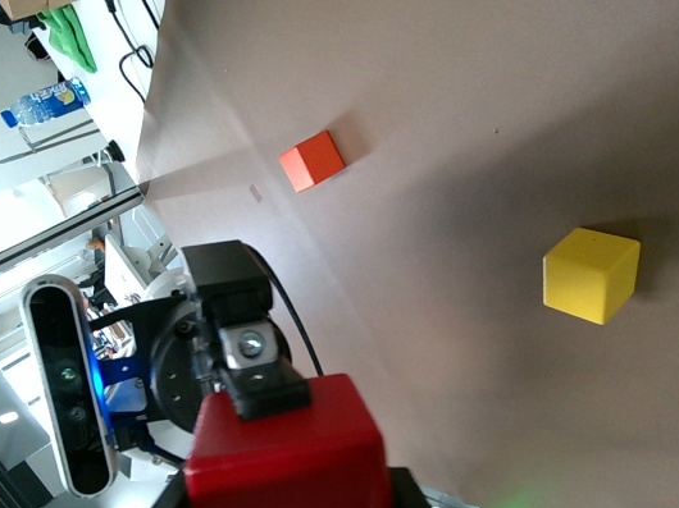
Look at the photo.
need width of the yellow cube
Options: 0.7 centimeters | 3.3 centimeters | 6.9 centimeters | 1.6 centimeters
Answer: 6.9 centimeters
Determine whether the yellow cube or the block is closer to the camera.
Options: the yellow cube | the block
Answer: the block
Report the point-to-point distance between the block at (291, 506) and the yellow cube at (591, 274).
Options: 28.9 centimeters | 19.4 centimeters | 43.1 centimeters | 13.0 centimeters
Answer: 28.9 centimeters
